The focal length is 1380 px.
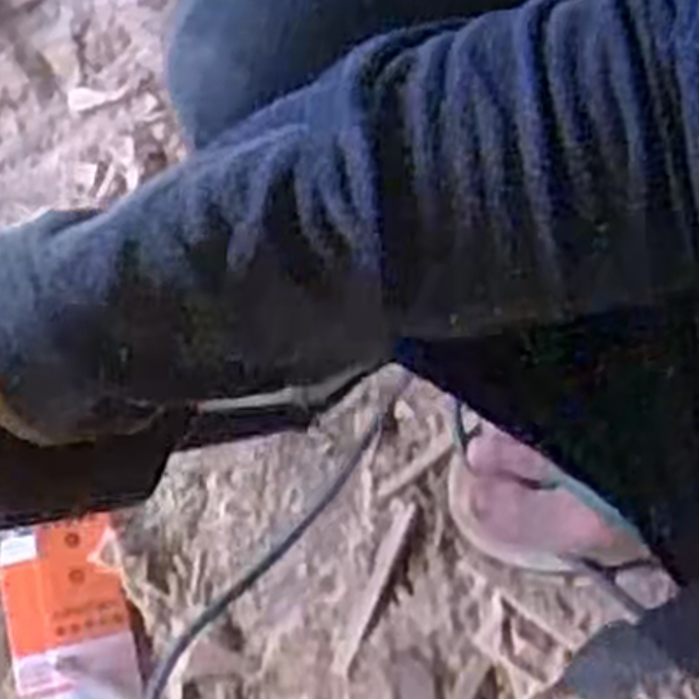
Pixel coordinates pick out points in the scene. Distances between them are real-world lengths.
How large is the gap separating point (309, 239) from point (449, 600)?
1.265 feet

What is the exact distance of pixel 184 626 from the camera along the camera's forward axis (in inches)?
27.74

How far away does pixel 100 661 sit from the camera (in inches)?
27.15

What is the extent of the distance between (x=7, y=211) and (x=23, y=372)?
0.43 meters

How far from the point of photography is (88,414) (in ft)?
1.25

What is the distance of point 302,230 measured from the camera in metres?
0.37

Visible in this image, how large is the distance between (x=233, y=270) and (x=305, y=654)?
381 millimetres

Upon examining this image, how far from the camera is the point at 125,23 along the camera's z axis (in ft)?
2.66

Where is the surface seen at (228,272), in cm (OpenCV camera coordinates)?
(-3.2, -2.1, 36.4)

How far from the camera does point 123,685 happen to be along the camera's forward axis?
2.259 feet

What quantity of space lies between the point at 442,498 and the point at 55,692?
0.21 metres

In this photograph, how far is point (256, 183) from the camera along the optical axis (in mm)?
366

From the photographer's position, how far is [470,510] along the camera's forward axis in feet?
2.38

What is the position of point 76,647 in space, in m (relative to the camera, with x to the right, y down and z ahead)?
(-0.133, 0.144, 0.689)

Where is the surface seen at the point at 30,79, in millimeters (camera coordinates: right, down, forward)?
(-188, -158, 792)

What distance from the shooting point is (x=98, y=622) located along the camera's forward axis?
0.69m
